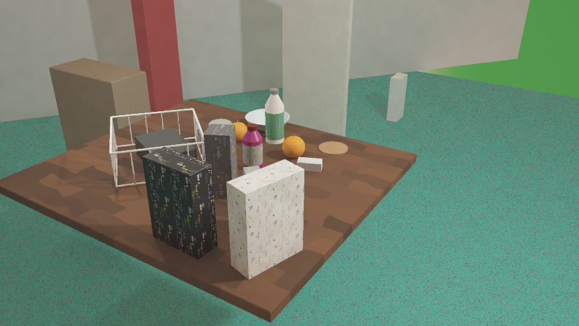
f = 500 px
**Question:** Tell which is farther away: the bottle near [252, 147] or point [338, 245].
[1] the bottle near [252, 147]
[2] point [338, 245]
**Answer:** 1

**Question:** Which one is closer to the lens, point [357, 172] or point [177, 242], in this image?
[1] point [357, 172]
[2] point [177, 242]
**Answer:** 2

**Question:** Point [245, 248] or the box near [221, 156], farther from camera?
[1] the box near [221, 156]
[2] point [245, 248]
**Answer:** 1

**Question:** What's the range from the camera to the block near [310, 164]?
[1] 152 cm
[2] 87 cm
**Answer:** 1

**Question:** Estimate depth: point [211, 211].
[1] 53 cm
[2] 24 cm
[3] 114 cm
**Answer:** 3

**Question:** What is the distance between the camera and point [476, 297]?
[1] 139 cm
[2] 240 cm
[3] 80 cm
**Answer:** 2

